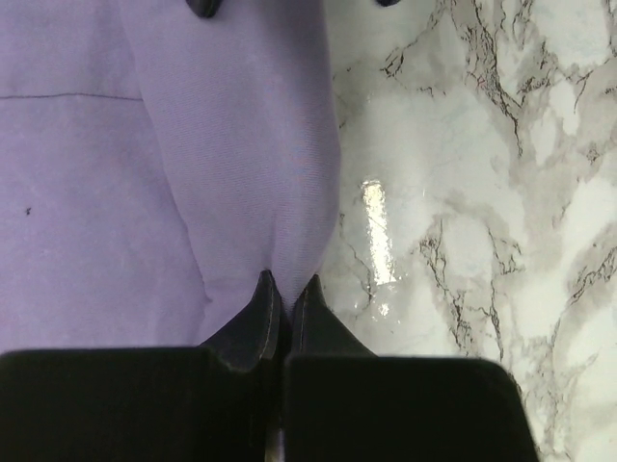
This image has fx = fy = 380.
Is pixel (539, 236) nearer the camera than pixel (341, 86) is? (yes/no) no
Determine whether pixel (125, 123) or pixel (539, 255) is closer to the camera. pixel (125, 123)
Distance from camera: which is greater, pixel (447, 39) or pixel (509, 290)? pixel (509, 290)
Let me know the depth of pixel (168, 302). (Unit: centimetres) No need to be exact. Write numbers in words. eighteen centimetres
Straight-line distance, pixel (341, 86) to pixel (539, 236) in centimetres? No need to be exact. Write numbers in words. thirteen centimetres
